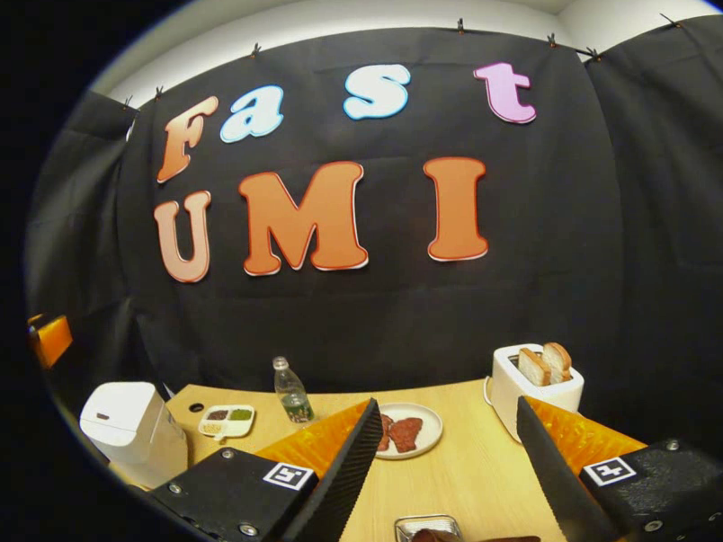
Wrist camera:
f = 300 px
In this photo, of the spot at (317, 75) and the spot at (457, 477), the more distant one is the spot at (317, 75).
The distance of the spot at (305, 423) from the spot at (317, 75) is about 1.096m.
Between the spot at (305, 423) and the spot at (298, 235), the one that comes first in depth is the spot at (305, 423).
